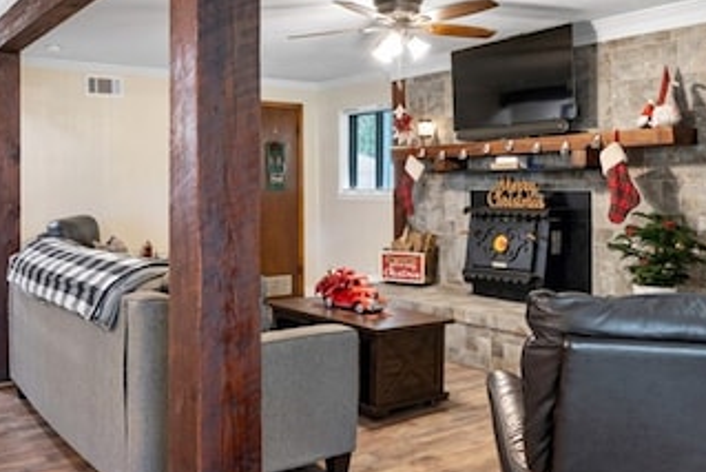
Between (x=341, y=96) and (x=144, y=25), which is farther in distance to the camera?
(x=341, y=96)

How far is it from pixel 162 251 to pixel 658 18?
451 centimetres

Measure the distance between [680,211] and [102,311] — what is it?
3488 mm

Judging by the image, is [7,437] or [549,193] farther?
[549,193]

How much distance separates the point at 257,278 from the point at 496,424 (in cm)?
80

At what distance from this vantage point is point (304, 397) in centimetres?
310

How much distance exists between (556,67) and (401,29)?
141 centimetres

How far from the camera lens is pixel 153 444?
269cm

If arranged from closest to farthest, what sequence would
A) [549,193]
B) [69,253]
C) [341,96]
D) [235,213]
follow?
[235,213] → [69,253] → [549,193] → [341,96]

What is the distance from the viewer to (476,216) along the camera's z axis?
578cm

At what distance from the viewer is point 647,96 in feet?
15.4

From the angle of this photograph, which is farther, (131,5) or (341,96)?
(341,96)

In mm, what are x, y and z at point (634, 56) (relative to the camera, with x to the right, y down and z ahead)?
(1812, -1170, 4749)

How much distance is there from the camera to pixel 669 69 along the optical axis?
4531mm

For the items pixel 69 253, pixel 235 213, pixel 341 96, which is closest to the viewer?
pixel 235 213

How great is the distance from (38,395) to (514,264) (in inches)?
130

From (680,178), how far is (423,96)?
238 cm

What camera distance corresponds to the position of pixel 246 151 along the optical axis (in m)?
2.10

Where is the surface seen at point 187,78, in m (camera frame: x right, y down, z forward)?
(-0.48, -0.46, 2.05)

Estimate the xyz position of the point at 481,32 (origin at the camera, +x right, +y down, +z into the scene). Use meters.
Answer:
(0.75, -1.20, 4.23)

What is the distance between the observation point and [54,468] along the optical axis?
329 cm

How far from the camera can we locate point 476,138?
5.62 metres

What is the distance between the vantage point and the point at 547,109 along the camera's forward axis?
5059 mm
